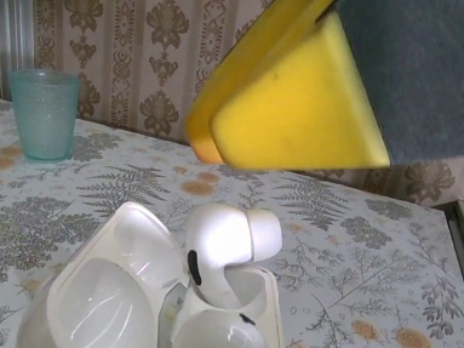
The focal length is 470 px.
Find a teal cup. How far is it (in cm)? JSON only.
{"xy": [44, 95], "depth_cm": 53.2}
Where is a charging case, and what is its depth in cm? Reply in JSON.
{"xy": [96, 341], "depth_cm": 6.4}
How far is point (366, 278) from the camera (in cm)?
45.1
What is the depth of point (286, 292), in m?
0.411
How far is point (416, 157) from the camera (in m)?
0.106
